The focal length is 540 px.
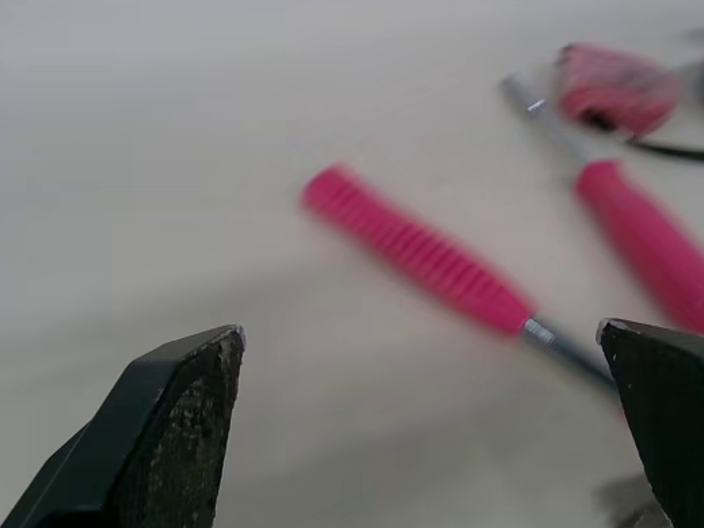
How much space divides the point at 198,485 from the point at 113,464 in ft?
0.07

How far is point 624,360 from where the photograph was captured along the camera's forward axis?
0.09 metres

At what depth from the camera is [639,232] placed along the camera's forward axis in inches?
7.60

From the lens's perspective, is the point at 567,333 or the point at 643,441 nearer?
the point at 643,441

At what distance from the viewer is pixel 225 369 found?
94 mm

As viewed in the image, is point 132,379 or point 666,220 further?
point 666,220

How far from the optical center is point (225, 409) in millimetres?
94

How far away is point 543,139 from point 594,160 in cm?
2.5

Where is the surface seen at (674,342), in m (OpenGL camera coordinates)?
(0.048, -0.012, -0.077)

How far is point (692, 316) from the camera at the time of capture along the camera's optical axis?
0.17 meters

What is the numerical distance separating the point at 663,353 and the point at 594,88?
22.5 centimetres

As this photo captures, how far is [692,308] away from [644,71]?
170mm

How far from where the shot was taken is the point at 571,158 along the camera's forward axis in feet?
0.77

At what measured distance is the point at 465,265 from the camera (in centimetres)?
17.7

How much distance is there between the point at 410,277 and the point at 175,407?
12.0 centimetres

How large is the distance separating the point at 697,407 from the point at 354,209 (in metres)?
0.14

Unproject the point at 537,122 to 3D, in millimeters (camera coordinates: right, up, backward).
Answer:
(88, 67, -253)

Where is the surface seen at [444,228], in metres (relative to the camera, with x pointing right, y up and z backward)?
(0.034, 0.013, -0.197)

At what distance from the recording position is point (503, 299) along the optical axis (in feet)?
0.55

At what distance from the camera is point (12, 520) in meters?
0.06

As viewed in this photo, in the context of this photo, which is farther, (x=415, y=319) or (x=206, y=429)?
(x=415, y=319)
